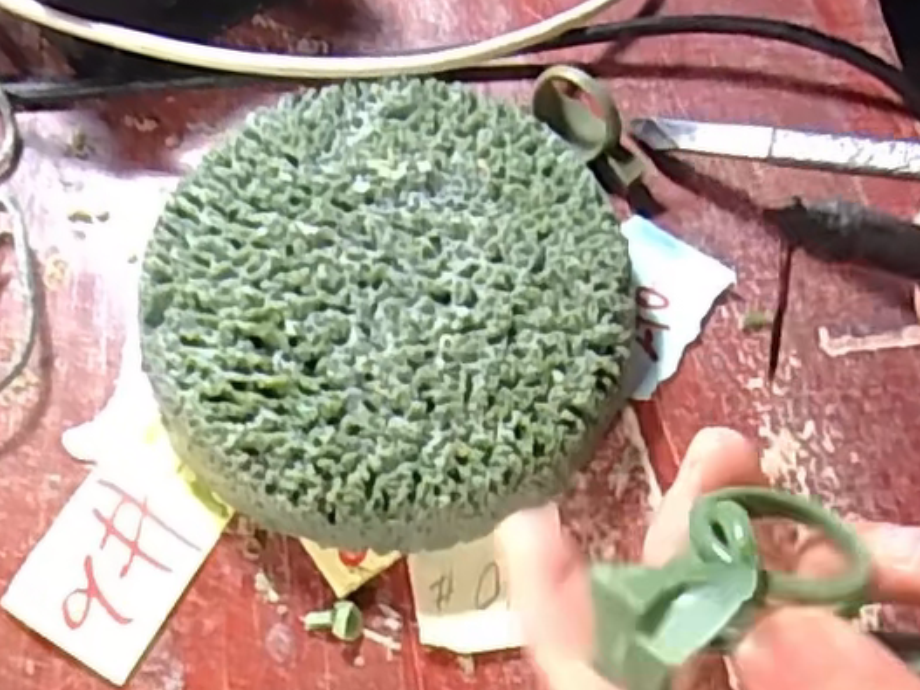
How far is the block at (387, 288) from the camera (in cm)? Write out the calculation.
Opposite edges: (139, 315), (637, 315)
Actual size ≈ 10.8 cm
Size in pixels = 637 − 139 = 498 px
Focal length ≈ 1010 px
Depth = focal length × actual size ÷ size in pixels = 1010 × 10.8 ÷ 498 = 21.9 cm
